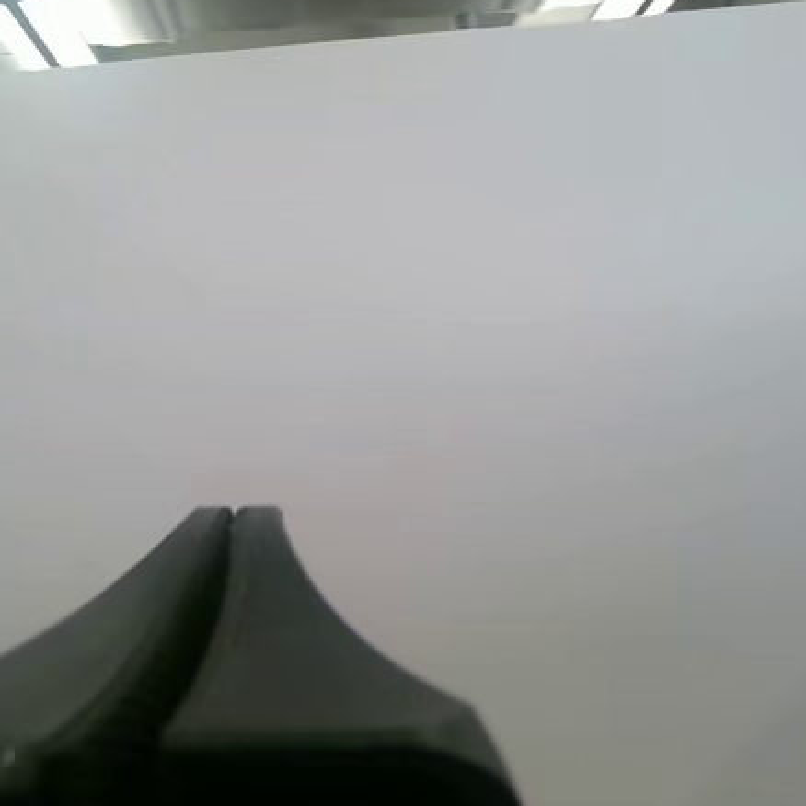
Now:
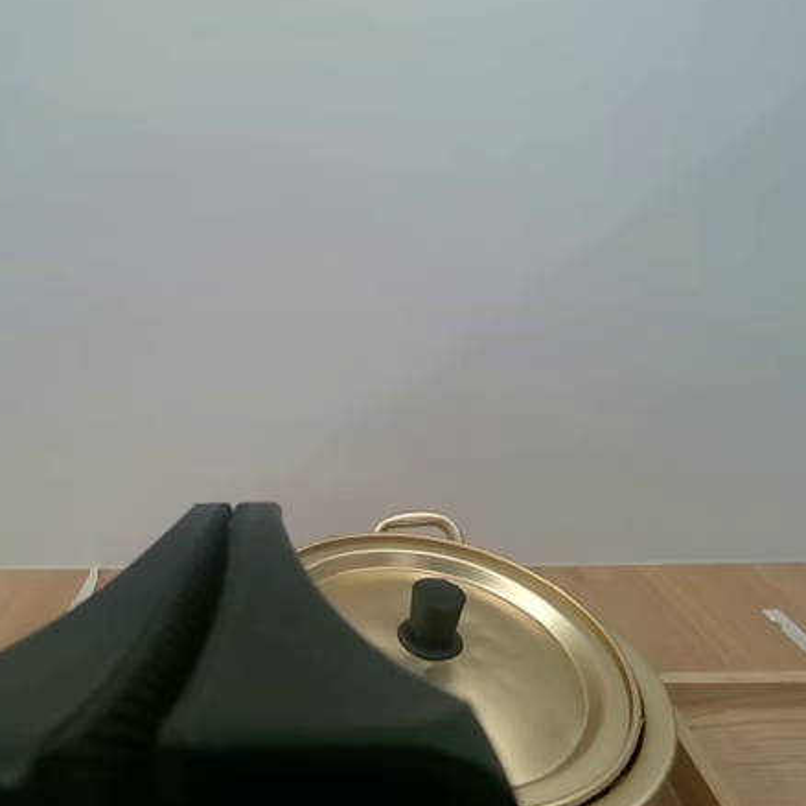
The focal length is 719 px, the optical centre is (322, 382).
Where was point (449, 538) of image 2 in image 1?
out of view
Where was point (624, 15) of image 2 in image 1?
[632, 631]
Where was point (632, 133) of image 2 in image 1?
[663, 735]
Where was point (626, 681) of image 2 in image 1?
out of view
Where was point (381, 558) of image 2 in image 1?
out of view
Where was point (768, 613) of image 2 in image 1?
out of view
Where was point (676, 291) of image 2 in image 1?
out of view
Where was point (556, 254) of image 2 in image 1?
out of view
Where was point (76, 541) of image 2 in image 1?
out of view
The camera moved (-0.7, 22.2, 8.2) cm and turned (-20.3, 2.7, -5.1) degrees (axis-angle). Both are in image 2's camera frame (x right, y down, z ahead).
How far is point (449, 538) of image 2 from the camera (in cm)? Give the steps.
Same point in image 1: out of view, so can't triangulate
Depth ≈ 38.7 cm
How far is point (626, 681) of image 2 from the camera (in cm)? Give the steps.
Same point in image 1: out of view, so can't triangulate
Depth ≈ 29.3 cm
